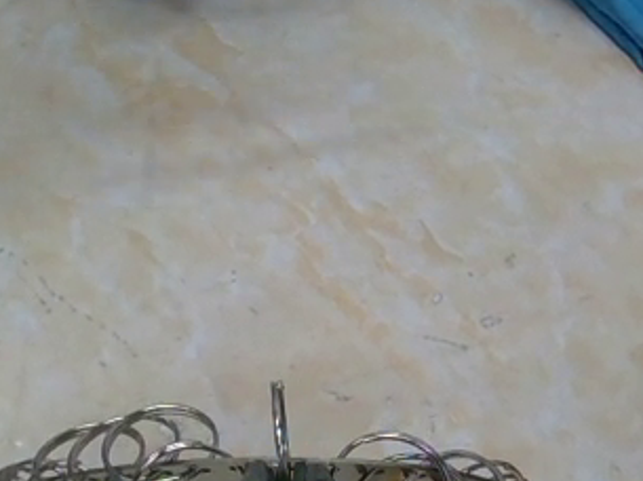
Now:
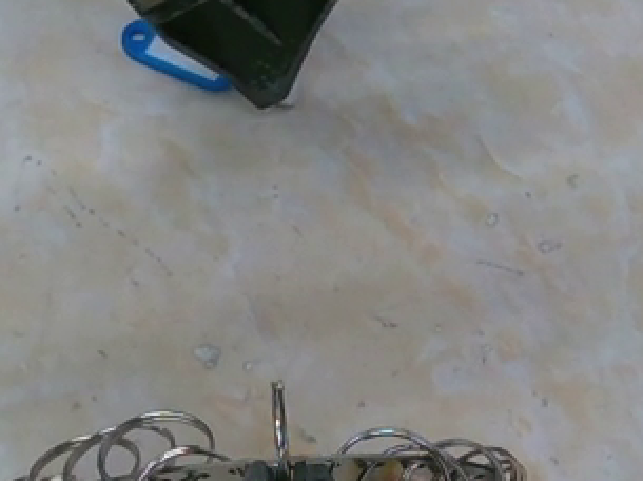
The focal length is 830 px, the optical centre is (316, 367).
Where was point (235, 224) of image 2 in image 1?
[196, 308]
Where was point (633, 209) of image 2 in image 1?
[567, 285]
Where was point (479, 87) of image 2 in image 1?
[422, 176]
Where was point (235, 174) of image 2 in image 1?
[195, 260]
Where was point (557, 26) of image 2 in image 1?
[492, 119]
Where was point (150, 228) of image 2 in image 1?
[116, 313]
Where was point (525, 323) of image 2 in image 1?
[471, 394]
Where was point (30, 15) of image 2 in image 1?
[3, 118]
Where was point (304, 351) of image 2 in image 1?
[263, 425]
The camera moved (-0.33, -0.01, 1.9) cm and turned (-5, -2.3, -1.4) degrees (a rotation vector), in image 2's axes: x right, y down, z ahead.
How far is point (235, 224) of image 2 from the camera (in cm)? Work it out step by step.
In image 1: (196, 308)
Lens distortion: small
Corrected for the turn = (196, 308) rotated by (5, 2.3, 1.4) degrees = (231, 232)
Shift in y = 232 - 224 = 8 px, too small to triangulate
Depth ≈ 30.0 cm
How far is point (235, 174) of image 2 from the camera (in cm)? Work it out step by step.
In image 1: (195, 260)
Lens distortion: small
Corrected for the turn = (195, 260) rotated by (5, 2.3, 1.4) degrees = (231, 183)
Shift in y = 183 - 174 = 9 px, too small to triangulate
Depth ≈ 30.9 cm
